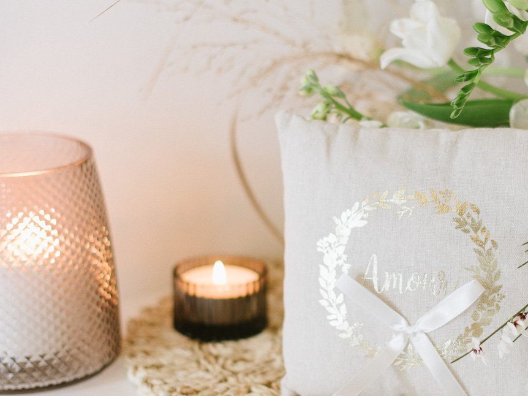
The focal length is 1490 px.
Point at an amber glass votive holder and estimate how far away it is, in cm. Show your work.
Position in the image: (219, 297)
Edge pixels: (173, 303), (266, 293)
Apparent size = √((266 − 173)² + (303 − 293)²) = 94 px
Real size ≈ 6.4 cm
Distance = focal length × real size ÷ apparent size = 1490 × 6.4 ÷ 94 = 101.4 cm
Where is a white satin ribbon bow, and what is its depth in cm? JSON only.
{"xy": [398, 346], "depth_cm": 89.2}
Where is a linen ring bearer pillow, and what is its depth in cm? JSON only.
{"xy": [416, 265], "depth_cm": 88.3}
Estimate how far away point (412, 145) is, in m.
0.898
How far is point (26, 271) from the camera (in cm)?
93.0
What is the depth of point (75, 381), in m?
0.966
